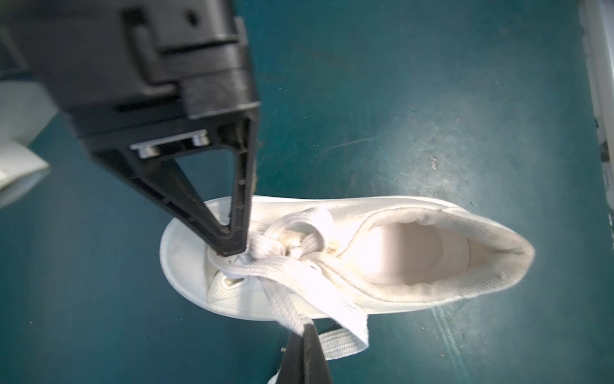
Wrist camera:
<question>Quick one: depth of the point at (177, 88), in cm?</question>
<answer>6.1 centimeters</answer>
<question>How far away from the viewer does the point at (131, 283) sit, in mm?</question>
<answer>224 millimeters</answer>
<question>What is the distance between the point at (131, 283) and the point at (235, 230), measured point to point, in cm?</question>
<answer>18.9 centimeters</answer>
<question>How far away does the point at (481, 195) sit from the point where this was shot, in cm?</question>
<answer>18.5 centimeters</answer>
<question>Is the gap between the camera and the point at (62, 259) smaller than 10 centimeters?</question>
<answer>no</answer>
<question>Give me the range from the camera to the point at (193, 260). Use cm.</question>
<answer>15.5 centimeters</answer>
